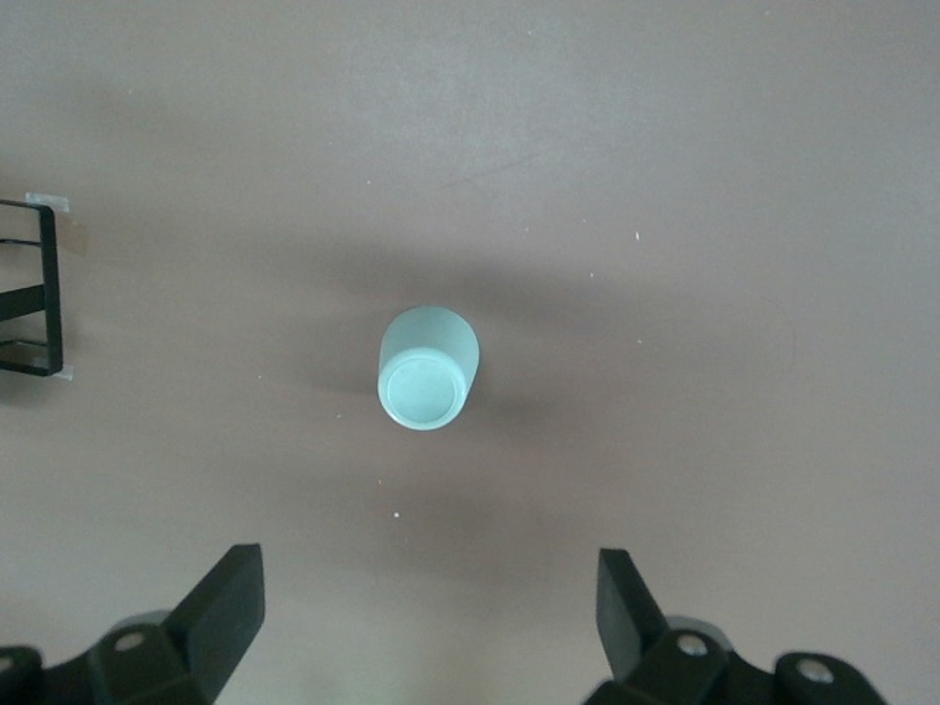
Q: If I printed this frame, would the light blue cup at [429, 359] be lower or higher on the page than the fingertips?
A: higher
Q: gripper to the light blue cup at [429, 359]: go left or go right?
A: left
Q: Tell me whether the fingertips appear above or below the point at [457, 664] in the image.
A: above
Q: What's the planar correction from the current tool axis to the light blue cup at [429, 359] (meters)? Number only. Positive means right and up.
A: (-0.015, 0.034)
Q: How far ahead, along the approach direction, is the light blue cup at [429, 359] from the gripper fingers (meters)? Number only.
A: 0.197
